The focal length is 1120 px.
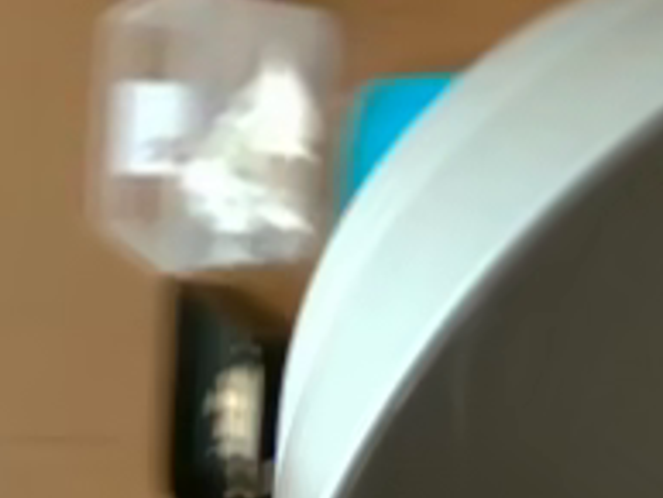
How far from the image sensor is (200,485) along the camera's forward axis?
3.008ft

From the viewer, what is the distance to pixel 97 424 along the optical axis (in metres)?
1.107

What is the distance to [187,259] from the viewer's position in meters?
0.771

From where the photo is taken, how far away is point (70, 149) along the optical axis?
1.024 m

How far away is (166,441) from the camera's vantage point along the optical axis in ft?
3.399

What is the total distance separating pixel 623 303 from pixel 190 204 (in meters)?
0.636

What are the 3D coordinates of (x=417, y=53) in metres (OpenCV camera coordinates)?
(0.044, -0.103, 0.582)

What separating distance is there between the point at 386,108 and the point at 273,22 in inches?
5.09

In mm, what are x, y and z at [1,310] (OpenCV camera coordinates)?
(-308, 57, 1032)

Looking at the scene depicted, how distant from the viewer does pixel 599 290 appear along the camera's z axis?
12.9 centimetres

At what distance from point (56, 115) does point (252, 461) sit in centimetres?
40.1

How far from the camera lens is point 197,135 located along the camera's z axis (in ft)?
2.389

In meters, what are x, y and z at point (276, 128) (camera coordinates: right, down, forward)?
(-0.036, -0.078, 0.719)

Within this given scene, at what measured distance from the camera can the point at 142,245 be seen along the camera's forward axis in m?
0.842

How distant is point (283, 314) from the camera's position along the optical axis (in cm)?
75.8
